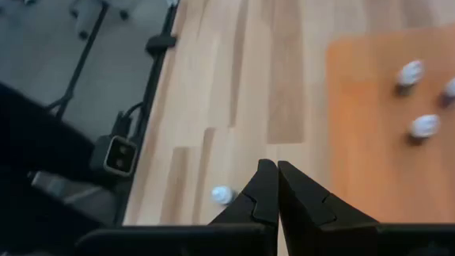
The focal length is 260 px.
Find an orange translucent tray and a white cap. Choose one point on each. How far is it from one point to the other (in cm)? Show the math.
Orange translucent tray: at (430, 182), depth ≈ 24.9 cm
White cap: at (426, 124), depth ≈ 23.4 cm
Offset in the image plane ≈ 5.9 cm
Depth offset = 24.9 - 23.4 = 1.5 cm
Total distance = √(offset in the image plane² + depth offset²) = √(5.9² + 1.5²) = 6.1 cm
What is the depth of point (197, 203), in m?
0.311
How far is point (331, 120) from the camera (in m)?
0.305
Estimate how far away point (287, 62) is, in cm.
36.2
